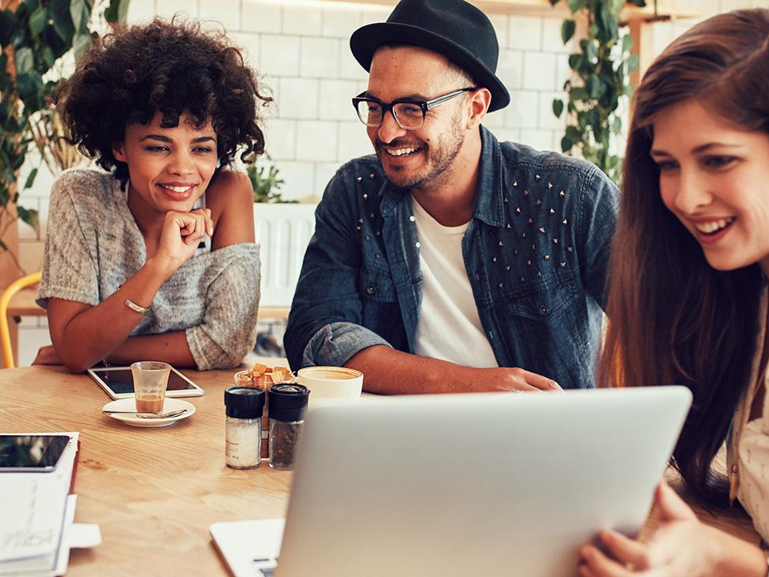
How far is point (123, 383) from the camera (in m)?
1.785
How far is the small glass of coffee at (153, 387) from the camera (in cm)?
151.8
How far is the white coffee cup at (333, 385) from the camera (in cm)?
143.0
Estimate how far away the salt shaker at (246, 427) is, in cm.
132.5
